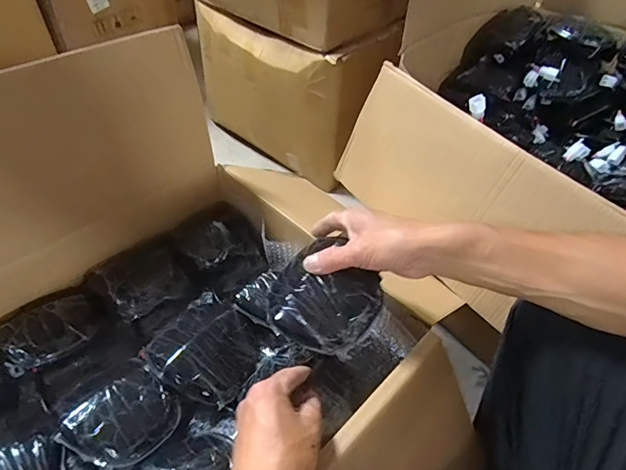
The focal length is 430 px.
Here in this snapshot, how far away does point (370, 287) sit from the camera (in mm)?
454

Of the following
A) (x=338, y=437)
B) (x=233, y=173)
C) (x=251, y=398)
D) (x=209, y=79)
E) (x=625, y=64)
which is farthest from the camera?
(x=209, y=79)

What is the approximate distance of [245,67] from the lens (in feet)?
3.769

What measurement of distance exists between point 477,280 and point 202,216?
435 millimetres

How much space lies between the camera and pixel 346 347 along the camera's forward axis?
44.7 centimetres

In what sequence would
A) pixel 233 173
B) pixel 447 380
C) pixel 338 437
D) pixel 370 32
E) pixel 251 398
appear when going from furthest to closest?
1. pixel 370 32
2. pixel 233 173
3. pixel 447 380
4. pixel 338 437
5. pixel 251 398

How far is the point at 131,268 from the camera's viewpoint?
0.596 metres

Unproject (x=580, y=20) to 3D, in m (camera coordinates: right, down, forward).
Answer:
(0.515, -0.412, 0.818)

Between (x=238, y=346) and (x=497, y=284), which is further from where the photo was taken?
(x=238, y=346)

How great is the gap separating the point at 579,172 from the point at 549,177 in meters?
0.246

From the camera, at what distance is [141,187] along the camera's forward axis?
625 millimetres

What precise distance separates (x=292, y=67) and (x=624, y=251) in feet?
2.830

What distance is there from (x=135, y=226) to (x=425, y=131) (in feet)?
1.564

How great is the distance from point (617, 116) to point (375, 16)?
57.0 cm

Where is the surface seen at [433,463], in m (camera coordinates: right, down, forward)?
(0.140, 0.265, 0.495)

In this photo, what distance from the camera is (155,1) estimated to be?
4.637 feet

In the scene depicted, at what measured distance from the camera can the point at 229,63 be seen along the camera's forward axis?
1199 millimetres

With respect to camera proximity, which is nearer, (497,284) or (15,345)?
(497,284)

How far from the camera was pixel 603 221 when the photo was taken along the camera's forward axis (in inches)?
20.59

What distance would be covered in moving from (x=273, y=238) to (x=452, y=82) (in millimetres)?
526

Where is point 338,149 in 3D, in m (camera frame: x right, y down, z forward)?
(0.068, -0.231, 1.148)

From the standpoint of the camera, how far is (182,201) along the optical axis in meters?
0.673

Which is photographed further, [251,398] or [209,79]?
[209,79]
